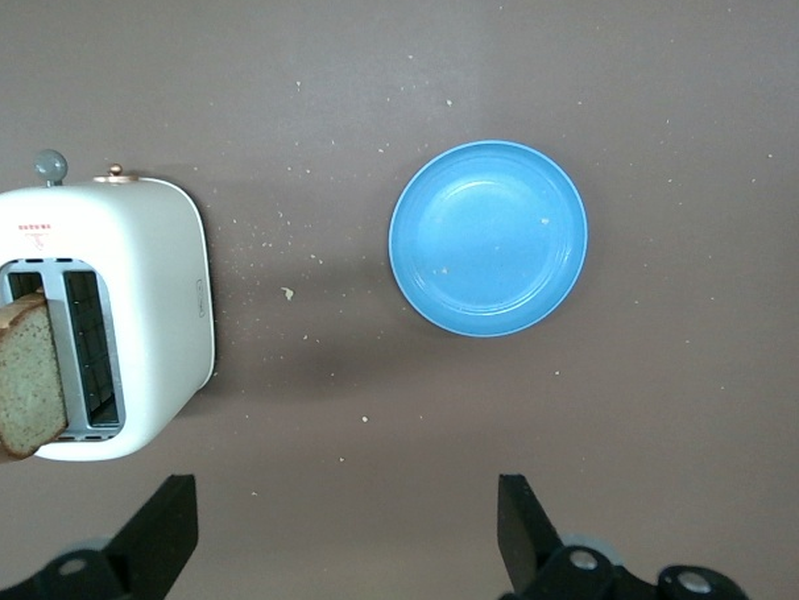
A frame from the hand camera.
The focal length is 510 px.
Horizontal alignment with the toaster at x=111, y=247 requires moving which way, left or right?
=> left
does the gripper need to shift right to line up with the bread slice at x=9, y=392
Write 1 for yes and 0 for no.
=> 0
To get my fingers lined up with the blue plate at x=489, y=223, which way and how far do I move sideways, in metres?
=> right: 0.121 m
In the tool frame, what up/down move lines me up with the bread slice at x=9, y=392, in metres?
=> down: 0.023 m
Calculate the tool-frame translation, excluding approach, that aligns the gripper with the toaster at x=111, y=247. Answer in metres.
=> left: 0.189 m; up: 0.076 m
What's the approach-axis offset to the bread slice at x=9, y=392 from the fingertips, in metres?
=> 0.181 m
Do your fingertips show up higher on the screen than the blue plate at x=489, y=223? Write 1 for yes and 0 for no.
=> 0
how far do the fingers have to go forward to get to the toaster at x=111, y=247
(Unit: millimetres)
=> 217 mm
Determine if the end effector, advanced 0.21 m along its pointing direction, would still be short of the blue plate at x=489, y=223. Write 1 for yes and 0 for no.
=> 1
